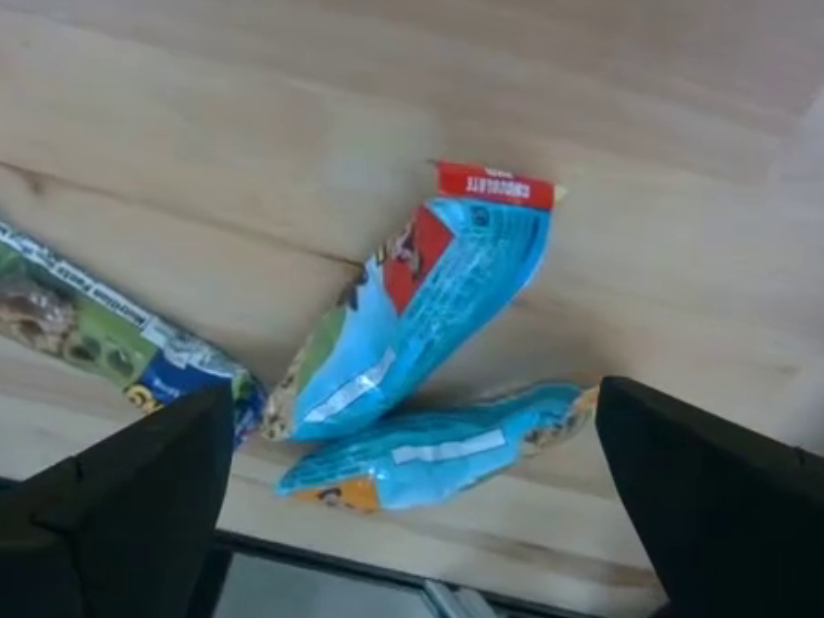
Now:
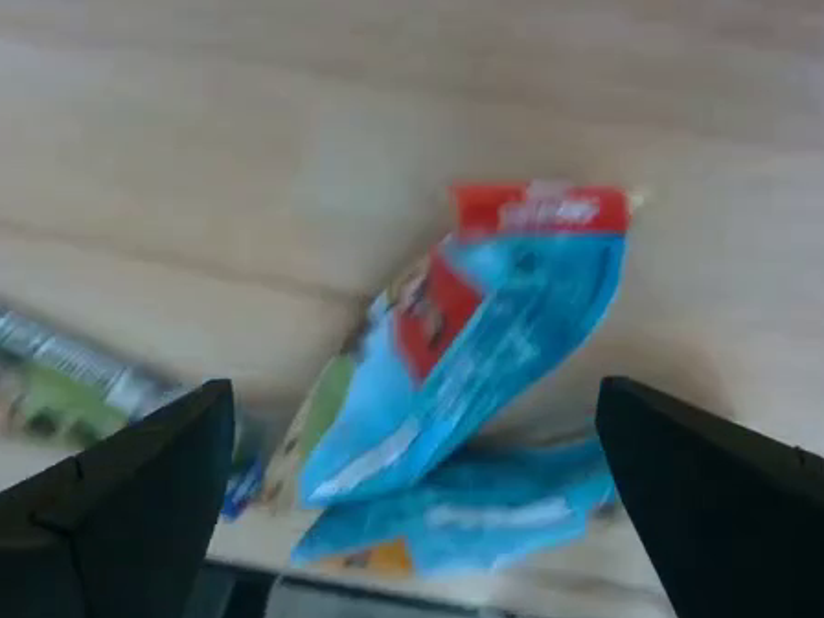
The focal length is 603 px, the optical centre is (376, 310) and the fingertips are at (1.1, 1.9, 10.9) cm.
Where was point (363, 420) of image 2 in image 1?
[350, 356]
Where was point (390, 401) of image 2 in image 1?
[374, 337]
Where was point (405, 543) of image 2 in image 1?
[373, 475]
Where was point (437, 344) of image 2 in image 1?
[415, 281]
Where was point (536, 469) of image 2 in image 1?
[482, 417]
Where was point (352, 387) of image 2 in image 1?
[344, 327]
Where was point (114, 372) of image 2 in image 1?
[147, 316]
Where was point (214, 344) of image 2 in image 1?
[231, 298]
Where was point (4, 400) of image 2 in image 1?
[58, 325]
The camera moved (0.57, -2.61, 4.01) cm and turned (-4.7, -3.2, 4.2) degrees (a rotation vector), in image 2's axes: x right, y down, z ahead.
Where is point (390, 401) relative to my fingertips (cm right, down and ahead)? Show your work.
In image 1: (374, 337)
Lens distortion: small
Corrected for the turn = (374, 337) rotated by (4.7, 3.2, -4.2) degrees = (408, 286)
Shift in y = 286 − 401 = -115 px
Pixels from centre = 286 − 310 = -24 px
Depth = (focal length × move down − pixels from centre × move ahead) / shift = (603 × (-2.61) − (-24) × 4.01) / (-115) = (-1573.83 − (-96.24)) / (-115) = -1477.59 / (-115) = 12.8 cm
Right of the camera = (x − centre x) × depth / focal length = (390 − 376) × 12.8 / 603 = 0.3 cm
Down from the camera = (y − centre y) × depth / focal length = (401 − 310) × 12.8 / 603 = 1.9 cm
From the fingertips = (right, down, depth) − fingertips = (0.3, 1.9, 12.8) − (1.1, 1.9, 10.9) = (-0.8, 0.0, 1.9) cm
If I closed now, would that point be between the fingertips? no
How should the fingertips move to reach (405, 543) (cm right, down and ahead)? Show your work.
In image 1: (373, 475)
Lens distortion: small
Corrected for the turn = (373, 475) rotated by (4.7, 3.2, -4.2) degrees = (417, 422)
Shift in y = 422 − 543 = -121 px
Pixels from centre = 422 − 310 = 112 px
Depth = (focal length × move down − pixels from centre × move ahead) / shift = (603 × (-2.61) − 112 × 4.01) / (-121) = (-1573.83 − 449.12) / (-121) = -2022.95 / (-121) = 16.7 cm
Right of the camera = (x − centre x) × depth / focal length = (405 − 376) × 16.7 / 603 = 0.8 cm
Down from the camera = (y − centre y) × depth / focal length = (543 − 310) × 16.7 / 603 = 6.5 cm
From the fingertips = (right, down, depth) − fingertips = (0.8, 6.5, 16.7) − (1.1, 1.9, 10.9) = (-0.3, 4.6, 5.8) cm
If I closed now, would that point be between the fingertips? no
